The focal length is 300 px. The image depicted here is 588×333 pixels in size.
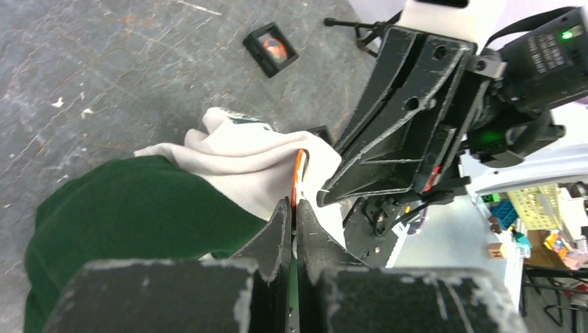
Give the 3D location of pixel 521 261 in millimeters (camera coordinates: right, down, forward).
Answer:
(651, 274, 867)

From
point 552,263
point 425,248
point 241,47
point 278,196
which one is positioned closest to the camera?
point 278,196

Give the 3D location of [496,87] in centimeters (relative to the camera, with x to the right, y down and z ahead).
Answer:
(14.9, -6.0, 22.3)

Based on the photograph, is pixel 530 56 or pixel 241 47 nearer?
pixel 530 56

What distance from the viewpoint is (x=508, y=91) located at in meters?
0.222

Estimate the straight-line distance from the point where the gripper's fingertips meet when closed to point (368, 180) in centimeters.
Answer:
7.0

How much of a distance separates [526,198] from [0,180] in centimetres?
109.8

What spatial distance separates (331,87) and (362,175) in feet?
1.310

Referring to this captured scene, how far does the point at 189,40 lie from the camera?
40.4cm

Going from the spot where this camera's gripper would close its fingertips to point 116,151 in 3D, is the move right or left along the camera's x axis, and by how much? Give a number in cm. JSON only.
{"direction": "left", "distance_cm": 19.3}

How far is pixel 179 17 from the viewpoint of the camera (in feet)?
1.322

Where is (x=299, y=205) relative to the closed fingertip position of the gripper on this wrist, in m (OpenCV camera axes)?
(0.002, -0.002, -0.020)

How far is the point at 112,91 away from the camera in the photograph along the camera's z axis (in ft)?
1.085

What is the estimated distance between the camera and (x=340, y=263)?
2.98 inches

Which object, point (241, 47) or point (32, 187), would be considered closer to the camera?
point (32, 187)

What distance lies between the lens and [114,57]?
1.118ft

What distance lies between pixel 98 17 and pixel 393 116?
0.358 m

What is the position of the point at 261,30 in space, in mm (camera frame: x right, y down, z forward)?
(-58, -213, 465)

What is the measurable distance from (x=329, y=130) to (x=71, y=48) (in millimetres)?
368

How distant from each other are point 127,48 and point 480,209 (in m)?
0.866

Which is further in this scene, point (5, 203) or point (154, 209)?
point (5, 203)

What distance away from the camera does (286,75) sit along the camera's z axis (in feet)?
1.633

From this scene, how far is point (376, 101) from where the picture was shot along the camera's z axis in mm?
189

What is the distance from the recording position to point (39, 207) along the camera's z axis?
0.268 m

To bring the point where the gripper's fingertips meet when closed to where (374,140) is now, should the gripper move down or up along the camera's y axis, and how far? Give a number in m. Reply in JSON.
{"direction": "up", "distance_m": 0.035}

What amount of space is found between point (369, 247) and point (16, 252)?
1.472 ft

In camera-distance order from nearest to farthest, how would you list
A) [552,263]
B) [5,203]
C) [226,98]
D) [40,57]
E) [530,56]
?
[530,56], [5,203], [40,57], [226,98], [552,263]
